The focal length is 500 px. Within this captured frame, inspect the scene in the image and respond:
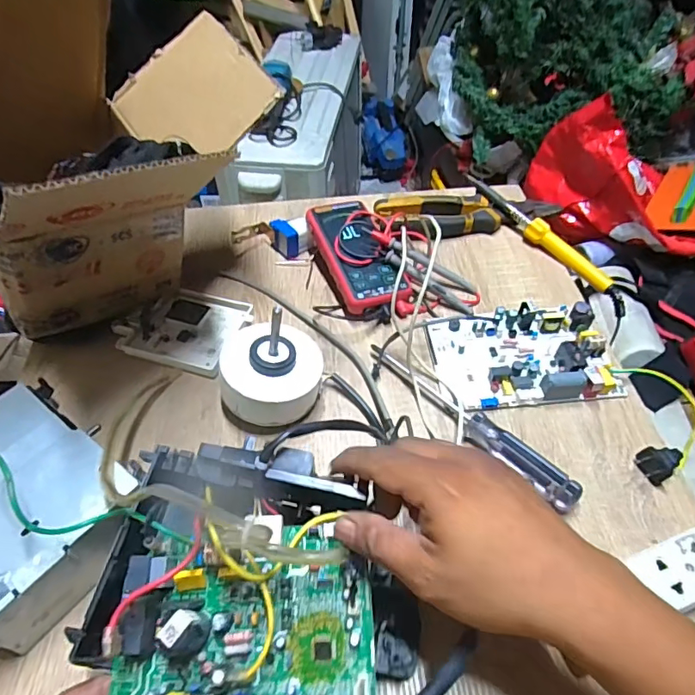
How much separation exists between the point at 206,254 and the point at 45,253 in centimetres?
22.5

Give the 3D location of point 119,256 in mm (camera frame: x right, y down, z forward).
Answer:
(-207, -83, 459)

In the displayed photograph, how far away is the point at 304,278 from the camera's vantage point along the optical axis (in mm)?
586

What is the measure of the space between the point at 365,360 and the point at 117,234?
25.4cm

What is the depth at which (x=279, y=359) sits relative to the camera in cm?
43.5

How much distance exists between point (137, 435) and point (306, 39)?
132.3 centimetres

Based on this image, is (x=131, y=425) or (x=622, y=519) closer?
(x=622, y=519)

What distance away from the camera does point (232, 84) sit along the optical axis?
44.9cm

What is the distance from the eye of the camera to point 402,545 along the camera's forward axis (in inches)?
10.77

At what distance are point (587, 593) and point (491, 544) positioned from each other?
4.9 centimetres

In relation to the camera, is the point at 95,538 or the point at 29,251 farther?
the point at 29,251

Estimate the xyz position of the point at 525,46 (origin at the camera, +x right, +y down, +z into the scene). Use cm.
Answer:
(35.8, -60.7, 101.6)

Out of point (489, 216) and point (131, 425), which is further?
point (489, 216)

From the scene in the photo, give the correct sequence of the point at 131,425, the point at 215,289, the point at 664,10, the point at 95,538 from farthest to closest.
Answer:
the point at 664,10 > the point at 215,289 > the point at 131,425 > the point at 95,538

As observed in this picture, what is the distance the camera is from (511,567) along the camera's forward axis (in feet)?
0.809

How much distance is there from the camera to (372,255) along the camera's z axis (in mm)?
559

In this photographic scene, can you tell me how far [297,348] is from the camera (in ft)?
1.489

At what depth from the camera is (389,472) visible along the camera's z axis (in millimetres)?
290

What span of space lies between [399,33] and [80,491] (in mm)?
1893

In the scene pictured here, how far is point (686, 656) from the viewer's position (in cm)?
23.4

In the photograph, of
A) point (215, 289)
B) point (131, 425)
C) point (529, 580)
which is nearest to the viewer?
point (529, 580)

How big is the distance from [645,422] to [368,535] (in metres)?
0.307

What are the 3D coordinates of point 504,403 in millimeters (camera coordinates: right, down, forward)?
(146, 52, 470)
